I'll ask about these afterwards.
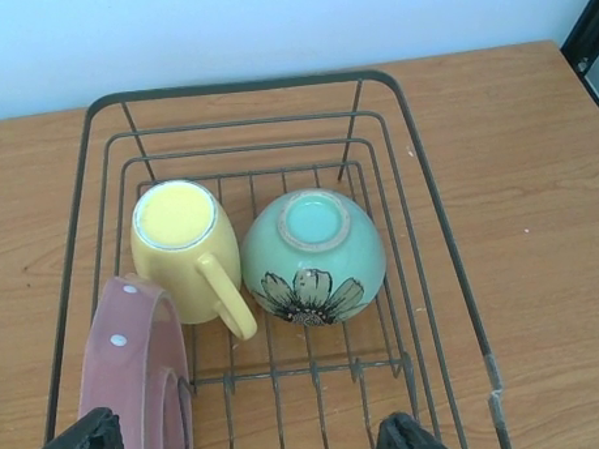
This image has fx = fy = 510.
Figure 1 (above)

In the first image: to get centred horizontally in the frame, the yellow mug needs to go right.
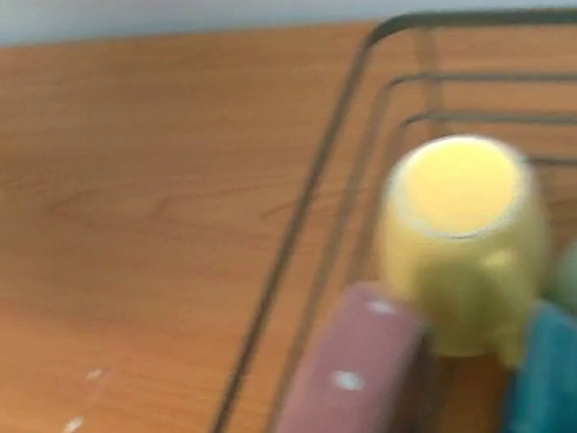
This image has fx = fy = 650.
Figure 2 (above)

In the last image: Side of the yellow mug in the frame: right.
